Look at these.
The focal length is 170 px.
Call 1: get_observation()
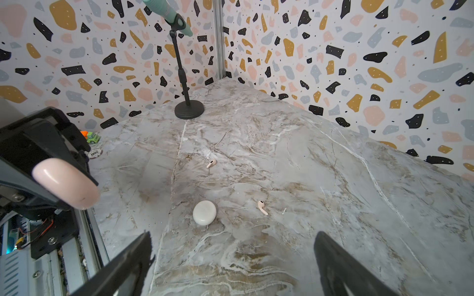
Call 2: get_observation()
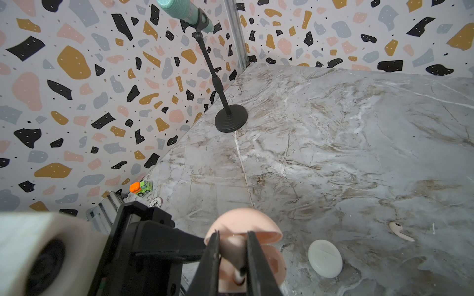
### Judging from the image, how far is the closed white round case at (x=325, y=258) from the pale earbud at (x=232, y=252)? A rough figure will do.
26 cm

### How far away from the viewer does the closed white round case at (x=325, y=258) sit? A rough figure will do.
27 cm

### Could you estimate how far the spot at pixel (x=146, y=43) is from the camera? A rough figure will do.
49 cm

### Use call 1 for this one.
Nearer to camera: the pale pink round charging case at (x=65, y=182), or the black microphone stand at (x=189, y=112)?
the pale pink round charging case

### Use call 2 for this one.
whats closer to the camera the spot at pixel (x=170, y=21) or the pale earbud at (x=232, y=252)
the pale earbud at (x=232, y=252)

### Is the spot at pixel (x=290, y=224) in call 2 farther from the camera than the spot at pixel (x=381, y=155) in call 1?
nope

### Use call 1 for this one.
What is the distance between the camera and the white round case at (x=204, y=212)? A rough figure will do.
35 cm

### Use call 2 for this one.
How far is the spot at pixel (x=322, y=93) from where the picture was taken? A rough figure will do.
51 cm

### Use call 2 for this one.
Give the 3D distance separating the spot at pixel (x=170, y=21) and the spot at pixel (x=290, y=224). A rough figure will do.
63 cm

